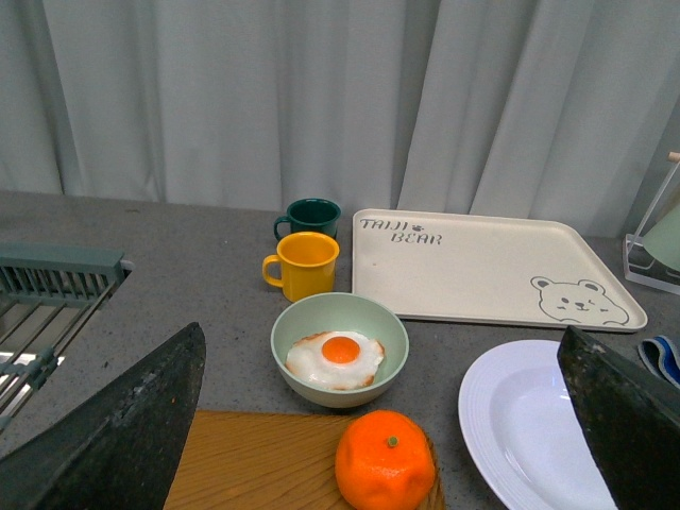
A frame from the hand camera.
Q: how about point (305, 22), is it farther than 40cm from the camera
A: yes
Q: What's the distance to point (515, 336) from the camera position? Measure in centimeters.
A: about 51cm
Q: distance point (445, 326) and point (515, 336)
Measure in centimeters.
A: about 8cm
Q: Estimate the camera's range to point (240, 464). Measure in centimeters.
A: about 34cm
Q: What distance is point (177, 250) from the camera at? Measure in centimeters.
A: about 63cm
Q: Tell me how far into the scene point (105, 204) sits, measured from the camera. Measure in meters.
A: about 0.74m
